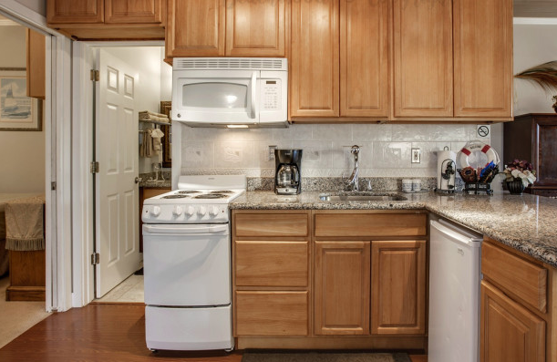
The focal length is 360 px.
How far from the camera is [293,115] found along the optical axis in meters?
2.45

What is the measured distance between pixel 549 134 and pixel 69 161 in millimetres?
4234

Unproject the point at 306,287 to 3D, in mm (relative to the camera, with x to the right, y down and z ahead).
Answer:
(176, 644, 2184)

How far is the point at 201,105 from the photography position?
245cm

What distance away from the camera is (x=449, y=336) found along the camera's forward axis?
1661mm

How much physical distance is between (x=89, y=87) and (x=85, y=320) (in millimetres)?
1755

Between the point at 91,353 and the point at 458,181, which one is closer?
the point at 91,353

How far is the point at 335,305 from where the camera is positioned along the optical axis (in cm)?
218

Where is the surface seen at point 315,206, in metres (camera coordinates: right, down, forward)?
(0.23, 0.15, 2.13)

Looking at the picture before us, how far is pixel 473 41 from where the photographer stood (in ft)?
7.72

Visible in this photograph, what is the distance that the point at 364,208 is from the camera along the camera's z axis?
210 centimetres

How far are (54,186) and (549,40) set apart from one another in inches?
202

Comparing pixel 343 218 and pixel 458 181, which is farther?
pixel 458 181

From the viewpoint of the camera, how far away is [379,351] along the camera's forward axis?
7.30 ft

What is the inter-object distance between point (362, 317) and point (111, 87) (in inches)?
106

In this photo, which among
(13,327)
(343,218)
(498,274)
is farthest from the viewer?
(13,327)

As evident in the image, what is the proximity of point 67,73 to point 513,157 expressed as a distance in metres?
4.17

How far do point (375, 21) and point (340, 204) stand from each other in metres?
1.31

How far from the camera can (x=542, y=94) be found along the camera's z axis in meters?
3.83

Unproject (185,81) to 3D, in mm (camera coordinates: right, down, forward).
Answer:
(-631, -682, 2435)

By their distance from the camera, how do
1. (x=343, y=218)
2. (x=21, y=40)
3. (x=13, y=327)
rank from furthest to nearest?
1. (x=21, y=40)
2. (x=13, y=327)
3. (x=343, y=218)

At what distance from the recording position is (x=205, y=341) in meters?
2.20

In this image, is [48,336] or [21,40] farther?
[21,40]
